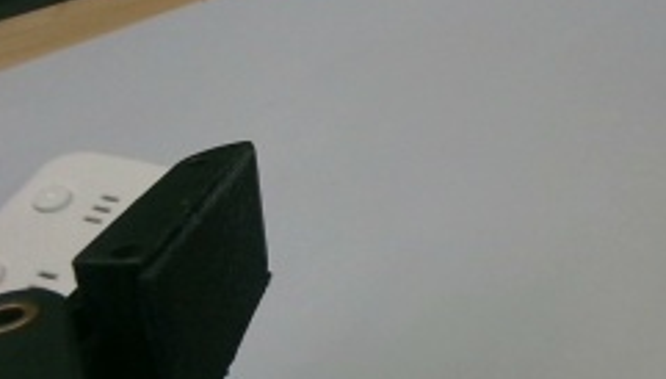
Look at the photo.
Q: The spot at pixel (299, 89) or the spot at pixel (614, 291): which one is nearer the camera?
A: the spot at pixel (614, 291)
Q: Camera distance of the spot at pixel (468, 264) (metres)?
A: 0.278 metres
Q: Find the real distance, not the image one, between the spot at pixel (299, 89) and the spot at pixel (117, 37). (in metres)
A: 0.134 metres
